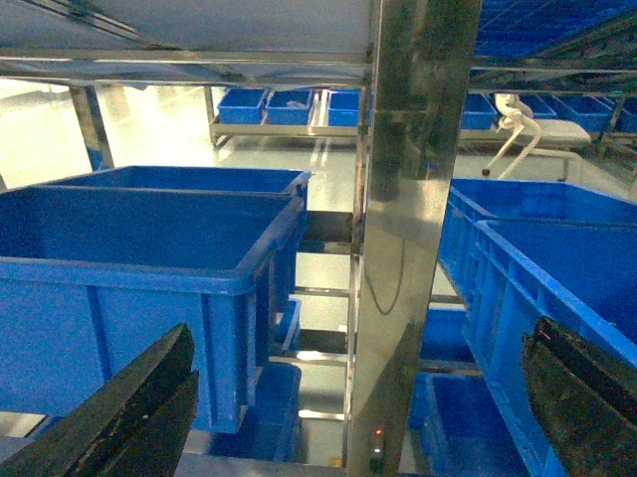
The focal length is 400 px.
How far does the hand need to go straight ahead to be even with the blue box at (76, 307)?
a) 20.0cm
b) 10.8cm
a
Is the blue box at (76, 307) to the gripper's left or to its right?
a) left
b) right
a
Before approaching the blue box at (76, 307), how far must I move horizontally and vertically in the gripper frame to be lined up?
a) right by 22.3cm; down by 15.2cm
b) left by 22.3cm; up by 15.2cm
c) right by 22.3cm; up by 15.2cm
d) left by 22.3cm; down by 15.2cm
d
